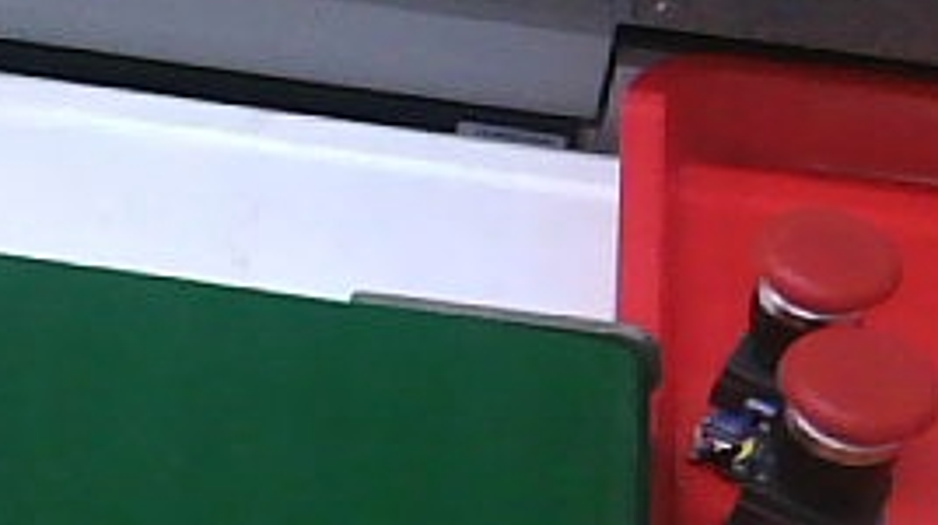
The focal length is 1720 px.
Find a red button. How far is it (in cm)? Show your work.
Position in the image: (824, 257)
Edges: (757, 264), (897, 264)
Apparent size = 897 - 757 = 140 px
Real size ~ 3.5 cm
Depth = focal length * real size / apparent size = 1720 * 3.5 / 140 = 43.0 cm
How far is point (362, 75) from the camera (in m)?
0.606
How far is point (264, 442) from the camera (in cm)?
40.5
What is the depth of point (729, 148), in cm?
59.2
